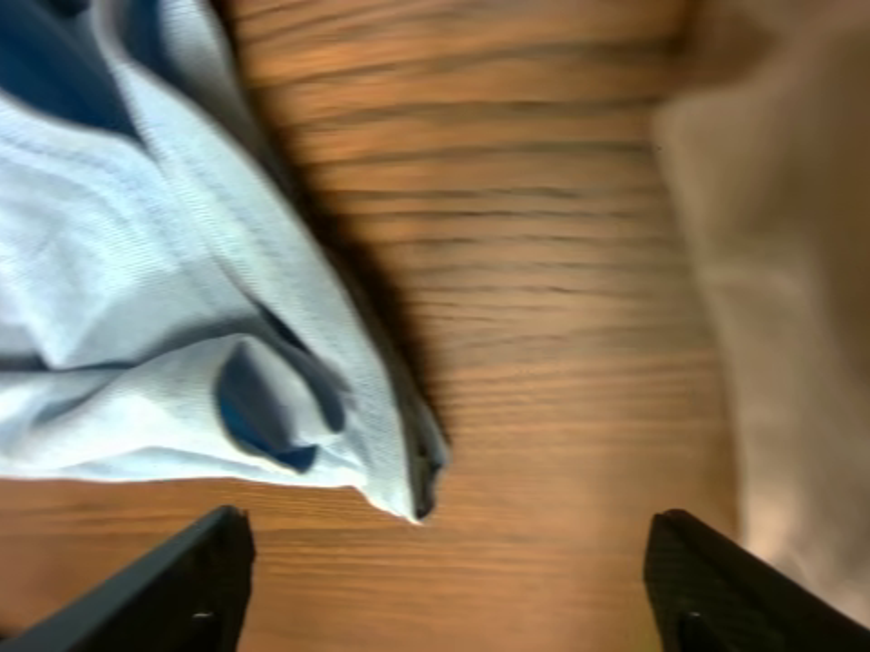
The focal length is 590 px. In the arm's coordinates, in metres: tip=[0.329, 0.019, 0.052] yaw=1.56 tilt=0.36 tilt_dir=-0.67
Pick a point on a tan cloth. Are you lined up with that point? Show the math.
Tan cloth: at (849, 162)
Going straight down, the gripper lands at: (507, 307)
Offset right in the picture ≈ 0.051 m
Offset up in the picture ≈ 0.050 m
Picture right, in the arm's axes = (cos(yaw), sin(yaw)) = (cos(1.56), sin(1.56)) = (0.011, 1.000)
Picture up, in the arm's axes = (-sin(yaw), cos(yaw)) = (-1.000, 0.011)
Move = offset right × picture right + offset up × picture up = 0.051 × (0.011, 1.000) + 0.050 × (-1.000, 0.011) = (-0.049, 0.052) m
Goal = tip + move = (0.329, 0.019) + (-0.049, 0.052) = (0.280, 0.071) m
Distance to move = √((-0.049)² + 0.052²) = 0.071 m
Lined up (within 0.02 m)? 0.071 ≥ 0.02, so no
